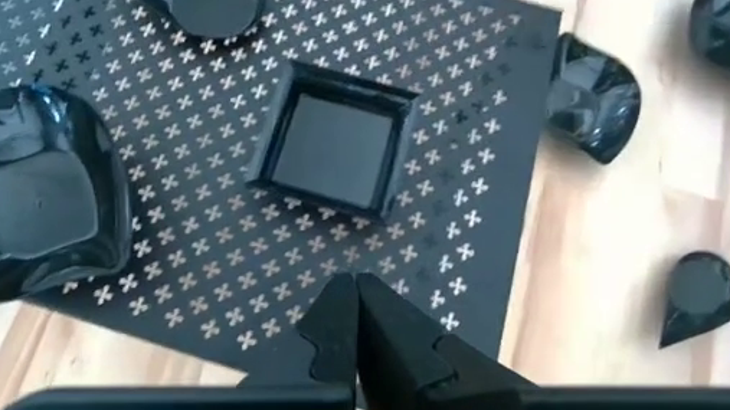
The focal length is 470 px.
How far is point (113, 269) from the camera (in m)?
0.175
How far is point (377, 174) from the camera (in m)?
0.205
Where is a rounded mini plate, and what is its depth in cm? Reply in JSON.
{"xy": [15, 217], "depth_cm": 19.8}
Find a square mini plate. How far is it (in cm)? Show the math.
Location: (329, 161)
Opposite edges: (268, 122), (402, 158)
Size in pixels = sqrt((402 - 268)^2 + (158 - 122)^2) = 139 px
Physical size ≈ 6.0 cm
Depth = focal length * physical size / size in pixels = 470 * 6.0 / 139 = 20.3 cm
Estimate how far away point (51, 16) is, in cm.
23.2
